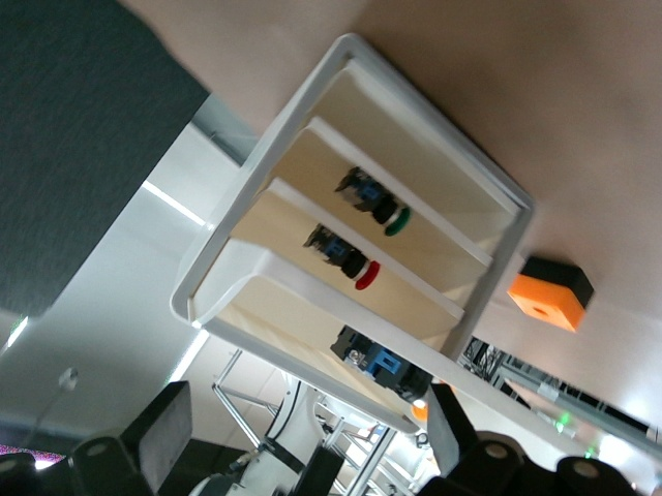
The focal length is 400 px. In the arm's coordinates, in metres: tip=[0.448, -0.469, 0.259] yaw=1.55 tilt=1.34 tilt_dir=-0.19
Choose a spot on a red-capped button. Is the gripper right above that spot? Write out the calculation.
Red-capped button: at (344, 253)
Spot straight below the gripper: above the image
Offset right in the image ≈ -0.043 m
Offset up in the image ≈ -0.223 m
Image right, in the arm's axes = (cos(yaw), sin(yaw)) = (cos(1.55), sin(1.55)) = (0.021, 1.000)
Image up, in the arm's axes = (-sin(yaw), cos(yaw)) = (-1.000, 0.021)
Move = offset right × image right + offset up × image up = -0.043 × (0.021, 1.000) + (-0.223) × (-1.000, 0.021) = (0.222, -0.048) m
Goal = tip + move = (0.448, -0.469) + (0.222, -0.048) = (0.670, -0.517) m
Length of the move = √(0.222² + (-0.048)²) = 0.227 m
Lined up (within 0.02 m)? 0.227 ≥ 0.02, so no
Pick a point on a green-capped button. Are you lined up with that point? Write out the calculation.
Green-capped button: at (374, 202)
Spot straight below the gripper: above the image
Offset right in the image ≈ -0.046 m
Offset up in the image ≈ -0.217 m
Image right, in the arm's axes = (cos(yaw), sin(yaw)) = (cos(1.55), sin(1.55)) = (0.021, 1.000)
Image up, in the arm's axes = (-sin(yaw), cos(yaw)) = (-1.000, 0.021)
Move = offset right × image right + offset up × image up = -0.046 × (0.021, 1.000) + (-0.217) × (-1.000, 0.021) = (0.216, -0.051) m
Goal = tip + move = (0.448, -0.469) + (0.216, -0.051) = (0.664, -0.520) m
Length of the move = √(0.216² + (-0.051)²) = 0.222 m
Lined up (within 0.02 m)? 0.222 ≥ 0.02, so no
